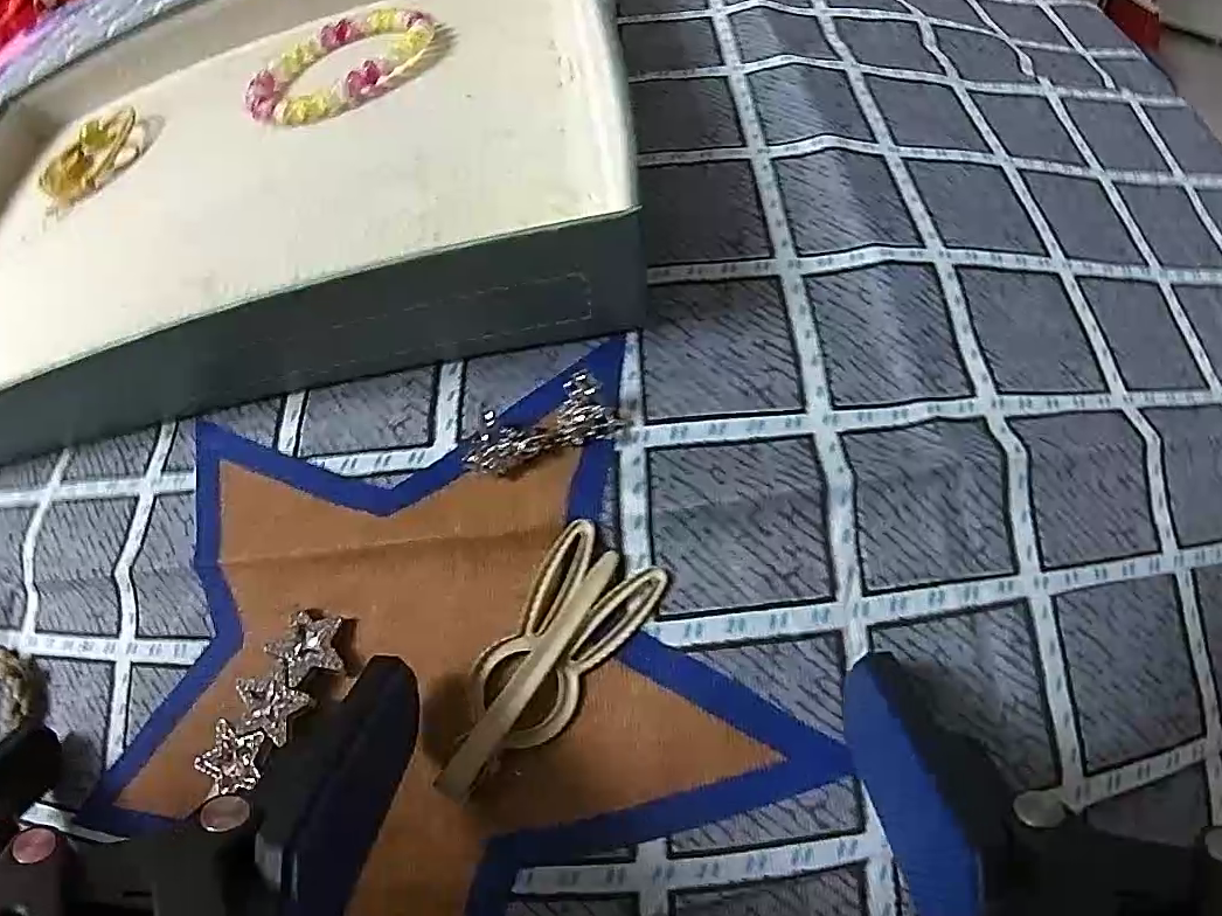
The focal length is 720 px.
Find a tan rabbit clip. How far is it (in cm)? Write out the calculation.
Position in the image: (578, 622)
Edges: (497, 643), (580, 699)
Size in the image = sqrt((580 - 497)**2 + (699 - 643)**2) = 100 px
True size ~ 1.8 cm
Depth = focal length * true size / size in the image = 720 * 1.8 / 100 = 13.0 cm
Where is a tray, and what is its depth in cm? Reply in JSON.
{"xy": [462, 215], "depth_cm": 17.5}
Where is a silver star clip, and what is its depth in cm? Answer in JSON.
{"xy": [235, 748], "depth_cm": 11.6}
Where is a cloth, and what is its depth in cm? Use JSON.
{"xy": [987, 384], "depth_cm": 14.5}
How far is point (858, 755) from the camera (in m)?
0.105
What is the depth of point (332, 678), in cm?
12.7
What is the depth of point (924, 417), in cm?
14.3
